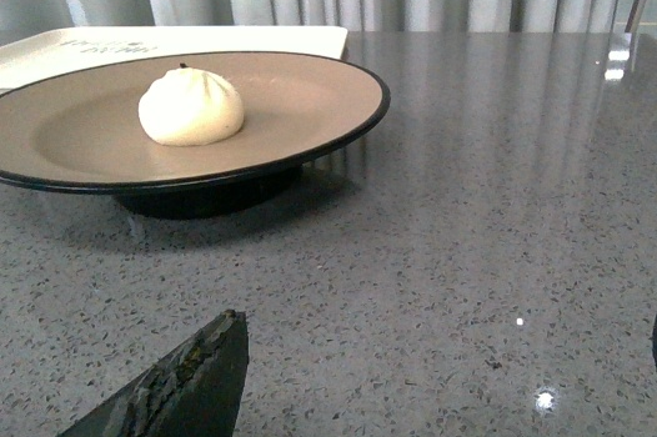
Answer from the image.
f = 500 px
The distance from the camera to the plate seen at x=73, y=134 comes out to 289 mm.
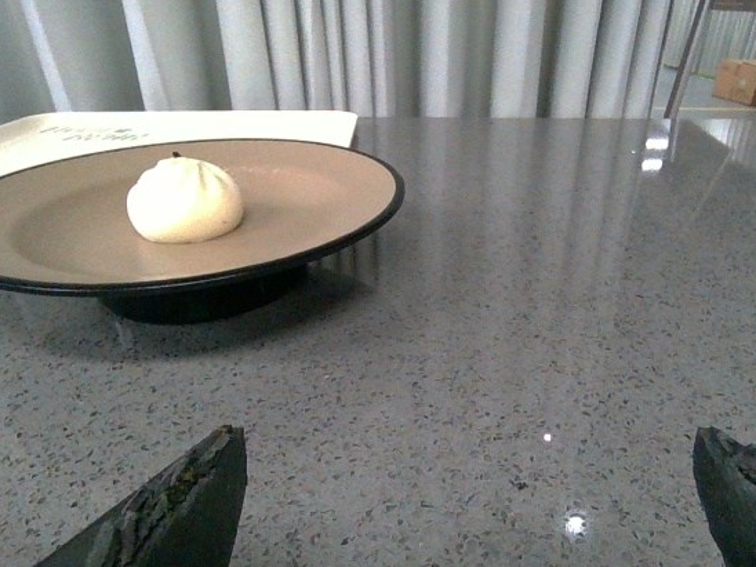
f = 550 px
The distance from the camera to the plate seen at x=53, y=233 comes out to 287 mm.
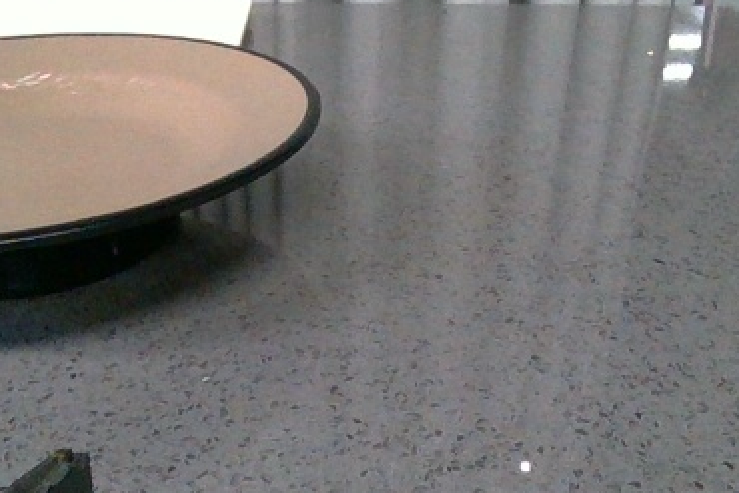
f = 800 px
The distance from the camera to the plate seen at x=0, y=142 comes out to 329 mm.
